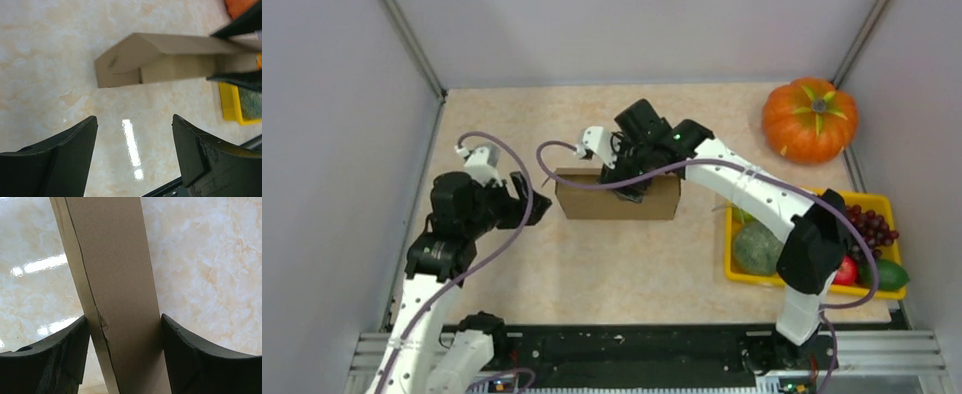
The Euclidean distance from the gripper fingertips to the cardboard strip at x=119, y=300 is 0.040 m.
